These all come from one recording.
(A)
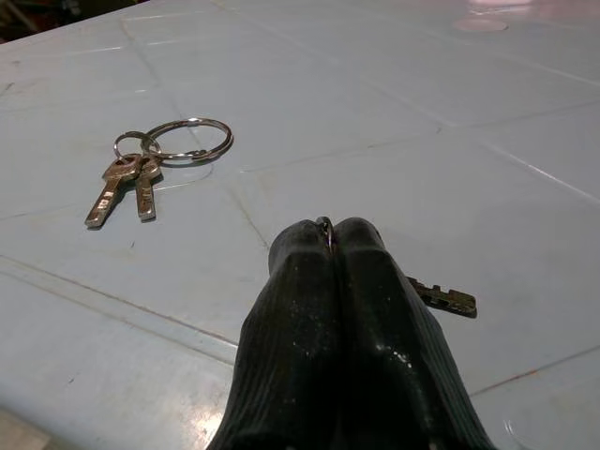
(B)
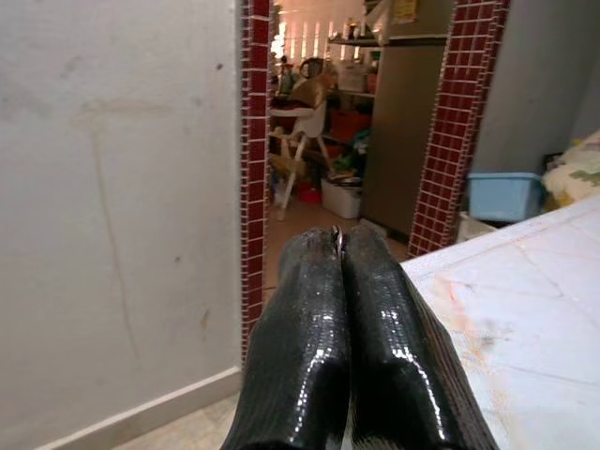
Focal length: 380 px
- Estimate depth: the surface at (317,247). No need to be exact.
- Estimated at 81 millimetres.
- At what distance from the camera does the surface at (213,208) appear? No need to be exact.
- Close to 899 millimetres.
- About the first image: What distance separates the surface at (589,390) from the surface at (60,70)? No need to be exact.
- Estimated: 327 millimetres.
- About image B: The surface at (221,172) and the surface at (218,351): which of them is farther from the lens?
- That would be the surface at (218,351).
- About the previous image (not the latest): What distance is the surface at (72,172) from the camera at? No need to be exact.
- Around 160 millimetres.
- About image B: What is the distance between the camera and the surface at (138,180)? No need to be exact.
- The depth is 797 millimetres.
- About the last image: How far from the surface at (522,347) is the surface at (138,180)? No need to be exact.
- Looks like 740 millimetres.
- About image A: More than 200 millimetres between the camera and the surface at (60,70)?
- Yes
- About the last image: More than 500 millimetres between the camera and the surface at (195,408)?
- Yes
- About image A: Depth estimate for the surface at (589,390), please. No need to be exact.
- Close to 83 millimetres.
